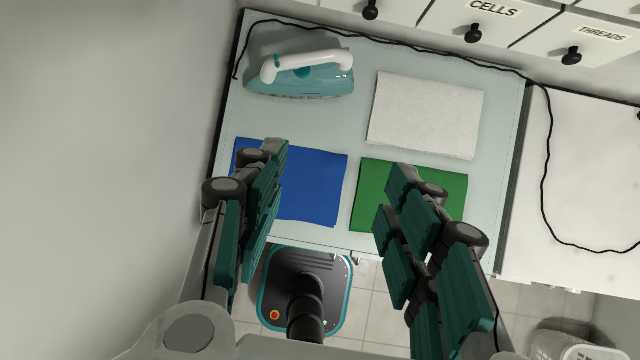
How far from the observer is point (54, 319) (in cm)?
33.9

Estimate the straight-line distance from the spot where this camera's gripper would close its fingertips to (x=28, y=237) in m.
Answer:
0.34

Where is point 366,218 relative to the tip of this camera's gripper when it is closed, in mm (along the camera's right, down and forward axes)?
(117, 90, 588)

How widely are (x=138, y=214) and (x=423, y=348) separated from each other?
0.52 metres

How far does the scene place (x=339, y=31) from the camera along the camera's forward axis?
0.75 meters

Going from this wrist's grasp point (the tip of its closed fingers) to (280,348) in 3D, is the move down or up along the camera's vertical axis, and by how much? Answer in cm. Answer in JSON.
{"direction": "down", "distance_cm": 1.9}

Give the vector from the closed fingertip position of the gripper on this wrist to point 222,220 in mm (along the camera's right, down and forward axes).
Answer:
(-34, -1, -70)

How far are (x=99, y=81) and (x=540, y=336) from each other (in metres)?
2.28

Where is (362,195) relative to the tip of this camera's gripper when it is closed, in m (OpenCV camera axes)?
(0.106, 0.029, 0.588)

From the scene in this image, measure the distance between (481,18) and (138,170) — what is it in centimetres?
56.1

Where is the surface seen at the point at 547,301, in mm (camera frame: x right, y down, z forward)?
(1399, 747, 1699)

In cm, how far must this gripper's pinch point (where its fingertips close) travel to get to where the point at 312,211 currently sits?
59.2

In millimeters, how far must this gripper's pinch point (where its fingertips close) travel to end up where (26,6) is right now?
327

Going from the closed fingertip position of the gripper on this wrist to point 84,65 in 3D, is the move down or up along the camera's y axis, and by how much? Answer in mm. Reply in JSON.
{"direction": "up", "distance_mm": 142}

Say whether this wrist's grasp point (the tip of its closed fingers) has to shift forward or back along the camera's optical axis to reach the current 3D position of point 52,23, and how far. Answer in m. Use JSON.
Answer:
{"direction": "forward", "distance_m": 0.121}

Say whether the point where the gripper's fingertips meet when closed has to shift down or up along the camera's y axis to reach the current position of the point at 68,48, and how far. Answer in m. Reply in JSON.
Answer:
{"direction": "up", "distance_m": 0.150}

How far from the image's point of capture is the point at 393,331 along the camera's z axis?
64.52 inches

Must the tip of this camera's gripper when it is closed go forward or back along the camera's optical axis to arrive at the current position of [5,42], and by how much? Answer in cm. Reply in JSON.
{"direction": "forward", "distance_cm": 8.5}

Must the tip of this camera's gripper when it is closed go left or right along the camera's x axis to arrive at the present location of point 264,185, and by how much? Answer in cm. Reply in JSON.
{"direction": "left", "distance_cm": 2.8}

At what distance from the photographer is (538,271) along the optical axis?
80.6cm
